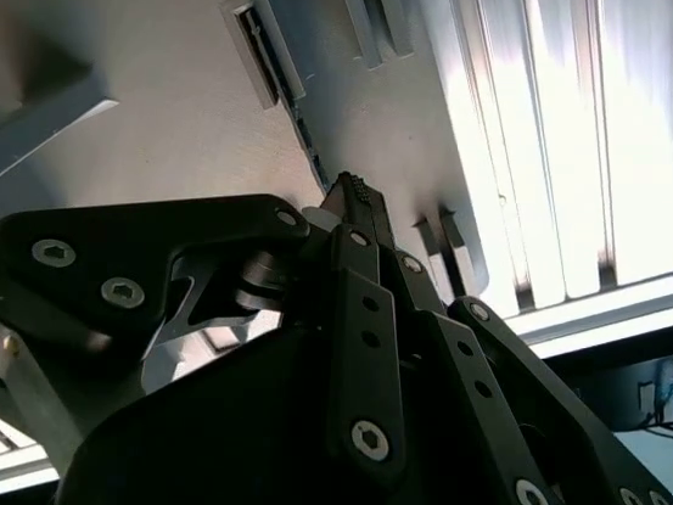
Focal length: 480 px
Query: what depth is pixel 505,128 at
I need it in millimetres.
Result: 192 millimetres
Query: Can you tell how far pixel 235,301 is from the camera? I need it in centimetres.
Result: 11.2 centimetres
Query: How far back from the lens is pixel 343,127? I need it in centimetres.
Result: 18.4 centimetres
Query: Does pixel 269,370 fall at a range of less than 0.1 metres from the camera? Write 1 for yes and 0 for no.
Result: 1
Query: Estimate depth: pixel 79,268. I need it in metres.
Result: 0.076 metres
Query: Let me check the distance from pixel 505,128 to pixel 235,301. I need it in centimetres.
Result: 13.5 centimetres
